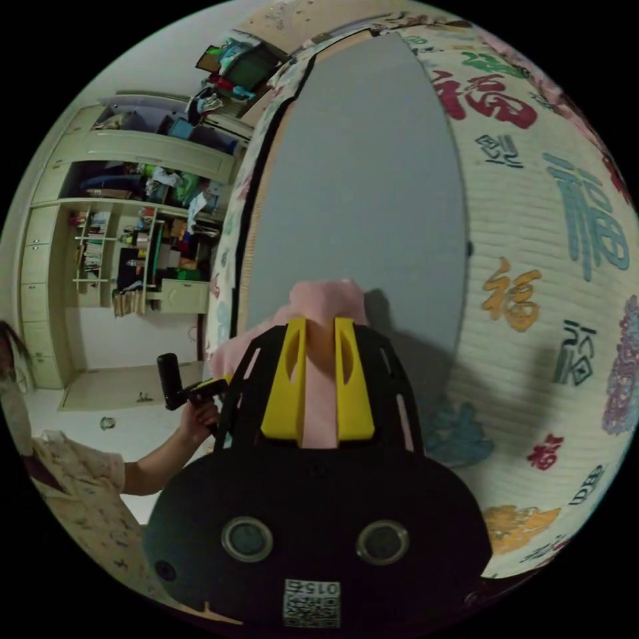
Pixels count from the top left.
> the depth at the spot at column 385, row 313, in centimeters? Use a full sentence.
The spot at column 385, row 313 is at a depth of 19.7cm.
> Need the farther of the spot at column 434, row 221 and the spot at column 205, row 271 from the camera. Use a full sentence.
Between the spot at column 205, row 271 and the spot at column 434, row 221, the one that lies farther from the camera is the spot at column 205, row 271.
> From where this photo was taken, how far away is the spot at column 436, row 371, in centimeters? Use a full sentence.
In this image, the depth of the spot at column 436, row 371 is roughly 16.1cm.
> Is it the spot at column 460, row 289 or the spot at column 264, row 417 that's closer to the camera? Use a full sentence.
Looking at the spot at column 460, row 289 and the spot at column 264, row 417, the camera sits closer to the spot at column 264, row 417.
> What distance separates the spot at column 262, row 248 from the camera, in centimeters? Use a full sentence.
The distance between the lens and the spot at column 262, row 248 is 37.5cm.
